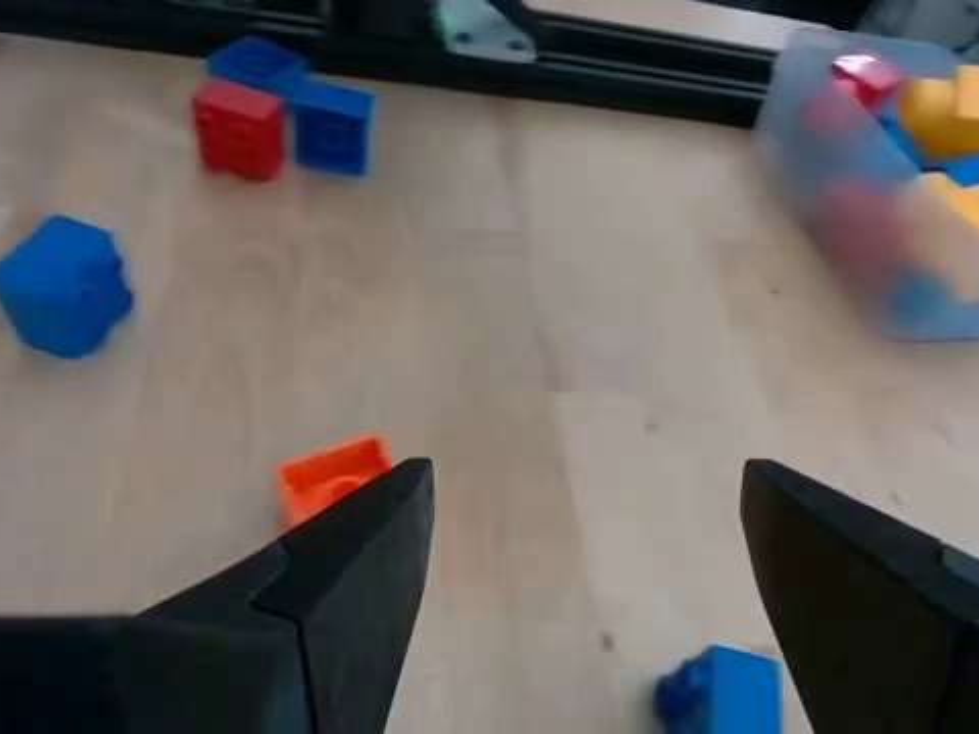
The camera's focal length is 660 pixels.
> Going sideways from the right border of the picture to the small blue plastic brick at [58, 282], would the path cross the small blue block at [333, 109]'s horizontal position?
yes
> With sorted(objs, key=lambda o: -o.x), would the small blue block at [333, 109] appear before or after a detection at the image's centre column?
after
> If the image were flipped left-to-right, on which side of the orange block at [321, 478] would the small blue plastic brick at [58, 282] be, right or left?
right
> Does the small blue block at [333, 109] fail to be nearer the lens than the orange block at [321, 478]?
yes
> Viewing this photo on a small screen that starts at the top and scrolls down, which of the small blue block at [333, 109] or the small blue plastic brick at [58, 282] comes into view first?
the small blue block
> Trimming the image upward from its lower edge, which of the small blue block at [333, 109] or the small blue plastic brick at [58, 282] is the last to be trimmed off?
the small blue block
